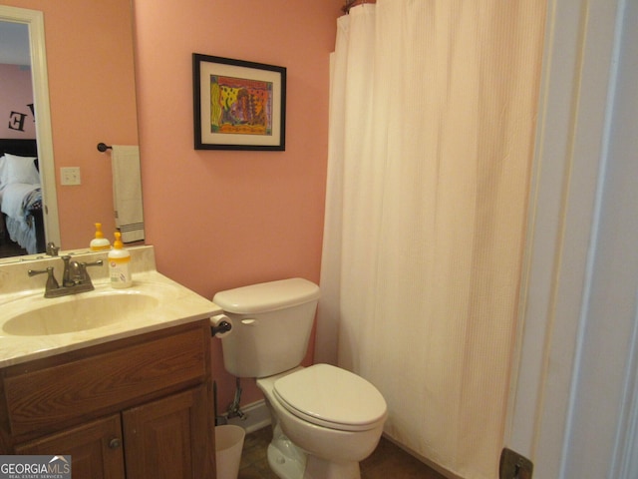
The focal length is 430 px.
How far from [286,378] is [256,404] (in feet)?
1.66

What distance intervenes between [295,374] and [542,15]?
1.53 m

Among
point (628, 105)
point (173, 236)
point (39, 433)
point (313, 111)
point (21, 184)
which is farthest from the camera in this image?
point (313, 111)

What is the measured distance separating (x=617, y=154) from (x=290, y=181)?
1720 millimetres

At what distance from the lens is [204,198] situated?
5.96ft

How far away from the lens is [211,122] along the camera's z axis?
1784 millimetres

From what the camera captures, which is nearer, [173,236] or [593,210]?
[593,210]

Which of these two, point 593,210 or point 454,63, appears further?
point 454,63

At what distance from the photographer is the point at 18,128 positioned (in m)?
1.39

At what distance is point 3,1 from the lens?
1315mm

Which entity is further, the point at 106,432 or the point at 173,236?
the point at 173,236

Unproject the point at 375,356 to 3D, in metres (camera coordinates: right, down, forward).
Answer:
(0.26, 0.54, 1.99)

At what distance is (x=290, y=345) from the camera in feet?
6.15

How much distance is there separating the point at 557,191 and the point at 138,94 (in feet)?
5.10

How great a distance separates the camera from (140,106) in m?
1.61

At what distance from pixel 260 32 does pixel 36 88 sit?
0.91 m

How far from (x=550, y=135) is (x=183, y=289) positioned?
1303 millimetres

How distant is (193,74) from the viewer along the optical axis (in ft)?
5.58

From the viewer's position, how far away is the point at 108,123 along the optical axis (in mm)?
1539

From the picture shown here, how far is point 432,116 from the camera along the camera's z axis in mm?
1627

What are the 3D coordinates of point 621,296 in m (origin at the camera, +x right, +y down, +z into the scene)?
(0.30, 0.06, 0.43)

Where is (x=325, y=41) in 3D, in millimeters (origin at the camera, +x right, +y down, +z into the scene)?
(31, -954, 2068)

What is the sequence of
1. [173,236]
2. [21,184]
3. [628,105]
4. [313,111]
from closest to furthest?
[628,105]
[21,184]
[173,236]
[313,111]
